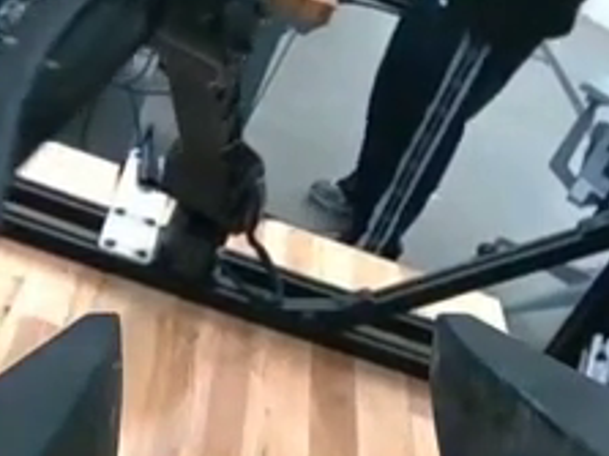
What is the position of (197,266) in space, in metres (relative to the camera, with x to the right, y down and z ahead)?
(-0.100, 0.035, 0.807)

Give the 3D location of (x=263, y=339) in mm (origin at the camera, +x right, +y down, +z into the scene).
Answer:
(-40, 102, 814)

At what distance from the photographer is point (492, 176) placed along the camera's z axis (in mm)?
3365

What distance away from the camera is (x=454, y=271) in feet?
2.65

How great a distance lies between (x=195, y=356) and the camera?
29.92 inches

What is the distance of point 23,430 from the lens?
72mm

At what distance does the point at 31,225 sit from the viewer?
0.79 meters

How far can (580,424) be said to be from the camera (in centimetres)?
7.9

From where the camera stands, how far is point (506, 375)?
0.293ft

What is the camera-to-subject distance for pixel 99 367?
88 mm

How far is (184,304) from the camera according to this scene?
0.81m

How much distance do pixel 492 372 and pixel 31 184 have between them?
800 millimetres

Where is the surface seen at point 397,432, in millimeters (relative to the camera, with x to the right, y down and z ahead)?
(77, 176, 783)
